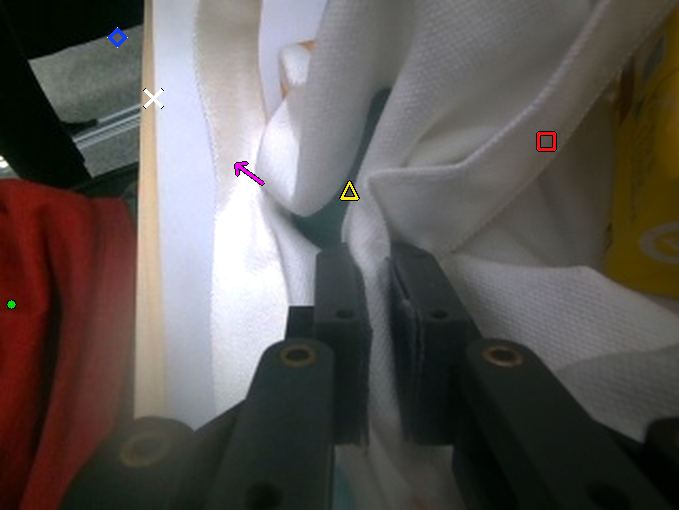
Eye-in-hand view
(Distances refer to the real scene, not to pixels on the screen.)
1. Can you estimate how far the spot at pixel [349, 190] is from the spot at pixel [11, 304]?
Looks like 18.5 centimeters.
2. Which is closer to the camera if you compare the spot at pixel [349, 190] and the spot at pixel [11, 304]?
The spot at pixel [349, 190], it seems.
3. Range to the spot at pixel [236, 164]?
Around 16.5 centimeters.
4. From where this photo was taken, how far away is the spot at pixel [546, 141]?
Maybe 9.1 centimeters.
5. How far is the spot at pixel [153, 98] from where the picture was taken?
About 20.0 centimeters from the camera.
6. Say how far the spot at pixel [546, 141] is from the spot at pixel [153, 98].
Approximately 17.0 centimeters.
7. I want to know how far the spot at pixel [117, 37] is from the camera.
The spot at pixel [117, 37] sits about 146.7 centimeters away.
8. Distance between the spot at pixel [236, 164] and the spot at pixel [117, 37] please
Just about 161.5 centimeters.
